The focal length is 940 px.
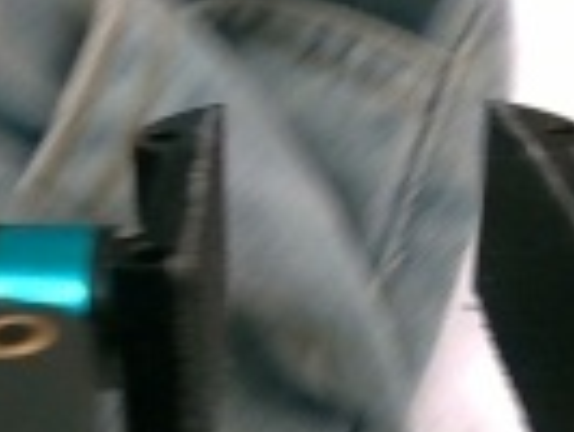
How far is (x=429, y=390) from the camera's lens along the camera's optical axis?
17.2cm

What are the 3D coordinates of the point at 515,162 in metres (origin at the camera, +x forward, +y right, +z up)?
(0.104, 0.025, 0.006)

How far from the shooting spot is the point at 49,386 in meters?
0.069

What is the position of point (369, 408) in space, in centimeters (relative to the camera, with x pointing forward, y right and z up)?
(15.3, 1.3, -3.1)

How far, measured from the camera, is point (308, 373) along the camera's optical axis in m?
0.148

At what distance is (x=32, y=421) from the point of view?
0.065 meters

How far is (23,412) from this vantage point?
2.59 inches

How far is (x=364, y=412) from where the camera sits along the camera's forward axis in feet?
0.503

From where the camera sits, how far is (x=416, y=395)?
0.559 ft

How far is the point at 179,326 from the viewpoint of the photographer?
81 millimetres

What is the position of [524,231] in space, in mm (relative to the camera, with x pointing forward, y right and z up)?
(101, 25, -2)

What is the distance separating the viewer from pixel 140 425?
85 millimetres
